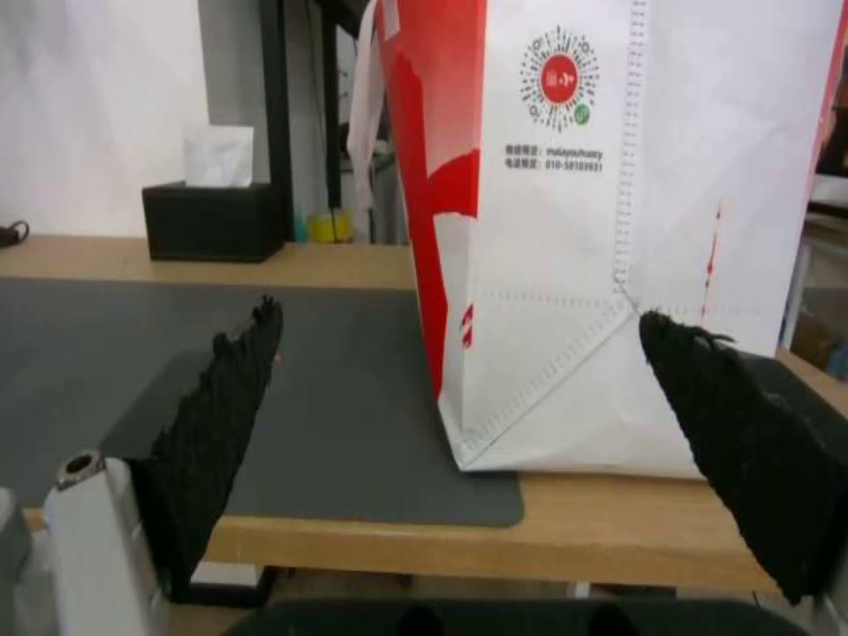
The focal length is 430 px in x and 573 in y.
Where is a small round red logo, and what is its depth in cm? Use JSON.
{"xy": [561, 78], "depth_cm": 24.6}
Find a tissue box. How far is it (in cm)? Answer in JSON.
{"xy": [195, 223], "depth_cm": 72.8}
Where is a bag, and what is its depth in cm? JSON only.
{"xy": [605, 155], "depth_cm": 25.2}
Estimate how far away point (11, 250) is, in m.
0.74
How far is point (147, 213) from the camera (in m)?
0.72
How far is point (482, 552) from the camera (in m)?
0.27
